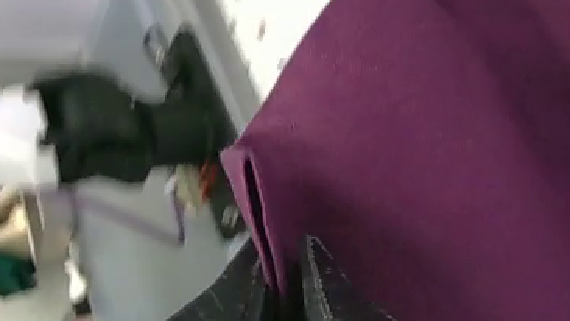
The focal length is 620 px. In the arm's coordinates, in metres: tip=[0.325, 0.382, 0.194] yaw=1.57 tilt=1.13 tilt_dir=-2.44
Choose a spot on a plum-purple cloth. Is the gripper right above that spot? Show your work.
Plum-purple cloth: pixel (534, 63)
Where the gripper would land: (398, 227)
Offset right in the picture ≈ -0.026 m (as if seen from straight overhead; perspective puts the point's pixel right of the landing spot)
Offset up in the picture ≈ 0.050 m
Picture right, in the arm's axes = (cos(yaw), sin(yaw)) = (cos(1.57), sin(1.57)) = (0.001, 1.000)
Picture up, in the arm's axes = (-sin(yaw), cos(yaw)) = (-1.000, 0.001)
Move = offset right × picture right + offset up × picture up = -0.026 × (0.001, 1.000) + 0.050 × (-1.000, 0.001) = (-0.050, -0.026) m
Goal = tip + move = (0.325, 0.382) + (-0.050, -0.026) = (0.275, 0.356) m
Distance to move = √((-0.050)² + (-0.026)²) = 0.056 m
Lined up (within 0.02 m)? 0.056 ≥ 0.02, so no
